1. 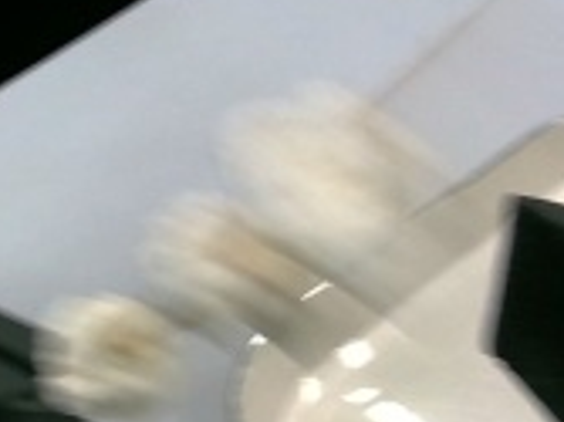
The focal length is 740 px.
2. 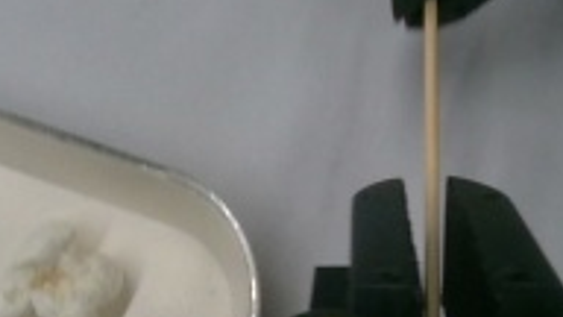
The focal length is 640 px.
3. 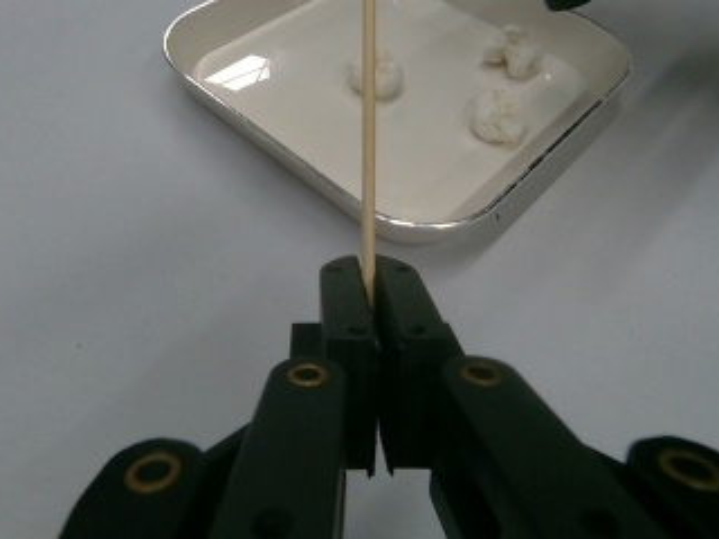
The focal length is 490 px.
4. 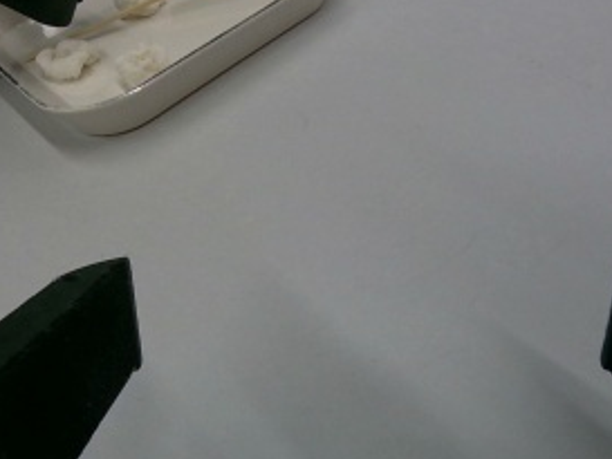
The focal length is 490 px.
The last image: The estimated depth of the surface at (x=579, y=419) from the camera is 10cm.
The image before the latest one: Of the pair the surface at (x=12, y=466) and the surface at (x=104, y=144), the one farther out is the surface at (x=104, y=144).
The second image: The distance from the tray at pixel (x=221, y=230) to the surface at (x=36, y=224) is 5cm.
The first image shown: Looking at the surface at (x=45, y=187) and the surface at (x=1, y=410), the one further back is the surface at (x=45, y=187).
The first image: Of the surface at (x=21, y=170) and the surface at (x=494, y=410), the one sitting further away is the surface at (x=21, y=170).
